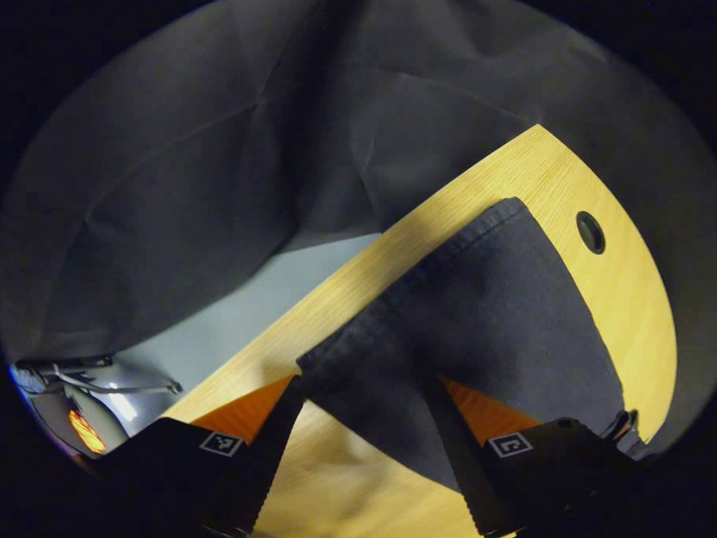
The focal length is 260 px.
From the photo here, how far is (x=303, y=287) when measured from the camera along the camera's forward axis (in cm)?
102.6

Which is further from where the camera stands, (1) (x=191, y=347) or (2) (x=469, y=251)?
(1) (x=191, y=347)

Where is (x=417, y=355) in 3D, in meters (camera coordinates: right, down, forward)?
(0.039, 0.066, 0.157)

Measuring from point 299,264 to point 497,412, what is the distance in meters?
1.011

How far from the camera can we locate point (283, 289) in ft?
3.340

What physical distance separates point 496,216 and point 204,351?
3.987ft

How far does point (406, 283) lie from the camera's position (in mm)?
167

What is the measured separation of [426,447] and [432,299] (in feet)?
0.429

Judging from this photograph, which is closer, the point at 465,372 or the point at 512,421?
the point at 512,421

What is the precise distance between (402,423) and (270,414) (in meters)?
0.099

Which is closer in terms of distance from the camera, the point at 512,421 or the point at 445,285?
the point at 512,421

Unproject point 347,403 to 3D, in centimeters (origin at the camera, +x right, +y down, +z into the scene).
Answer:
(-0.8, 10.3, 14.9)

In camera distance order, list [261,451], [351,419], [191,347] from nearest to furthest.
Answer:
[261,451]
[351,419]
[191,347]

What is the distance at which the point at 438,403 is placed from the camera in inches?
4.90

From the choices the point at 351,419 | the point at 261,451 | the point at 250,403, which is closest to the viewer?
the point at 261,451

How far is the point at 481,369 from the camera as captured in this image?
0.504ft

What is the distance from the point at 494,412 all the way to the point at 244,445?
4.39 inches

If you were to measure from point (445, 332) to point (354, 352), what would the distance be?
0.210 ft

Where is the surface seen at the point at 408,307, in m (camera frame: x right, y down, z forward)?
(0.033, 0.029, 0.164)

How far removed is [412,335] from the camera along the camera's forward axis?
161 mm

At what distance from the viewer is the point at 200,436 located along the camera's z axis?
0.201 feet

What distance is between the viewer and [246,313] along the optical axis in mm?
990

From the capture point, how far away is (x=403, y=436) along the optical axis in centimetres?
14.2
